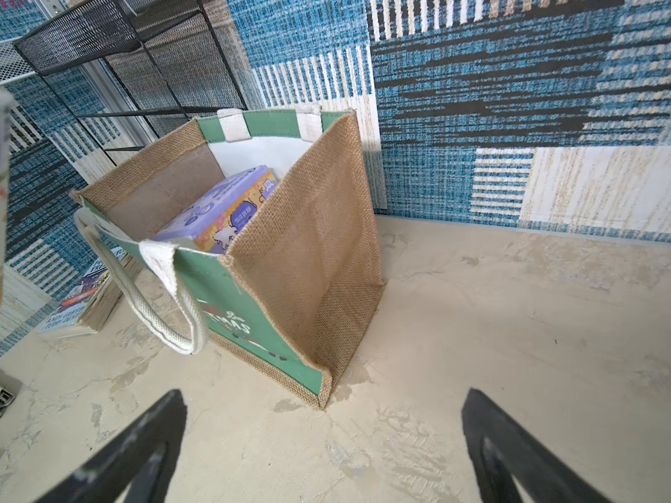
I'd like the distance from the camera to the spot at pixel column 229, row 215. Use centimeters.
30.9 centimeters.

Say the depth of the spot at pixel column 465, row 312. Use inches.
14.1 inches.

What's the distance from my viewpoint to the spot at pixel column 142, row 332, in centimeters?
46.5 centimeters.

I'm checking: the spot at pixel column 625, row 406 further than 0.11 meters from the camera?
Yes.

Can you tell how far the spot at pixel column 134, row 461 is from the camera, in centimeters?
6.9 centimeters.

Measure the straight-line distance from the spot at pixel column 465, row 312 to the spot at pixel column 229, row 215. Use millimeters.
303 millimeters.

